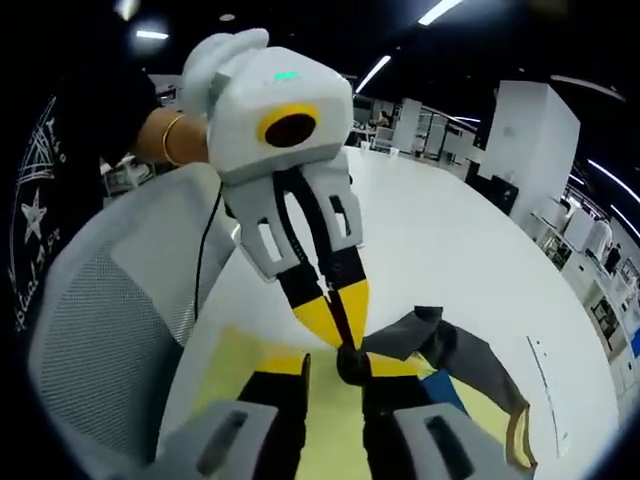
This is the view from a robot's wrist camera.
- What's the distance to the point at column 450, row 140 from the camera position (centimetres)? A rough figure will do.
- 466 centimetres
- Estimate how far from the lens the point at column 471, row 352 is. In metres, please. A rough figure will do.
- 0.23 metres
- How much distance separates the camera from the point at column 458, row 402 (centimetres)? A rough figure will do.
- 18 centimetres
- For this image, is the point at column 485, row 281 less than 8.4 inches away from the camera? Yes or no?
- no
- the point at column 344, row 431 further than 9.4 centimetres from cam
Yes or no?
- yes
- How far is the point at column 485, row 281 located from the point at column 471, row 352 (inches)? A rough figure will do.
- 9 inches
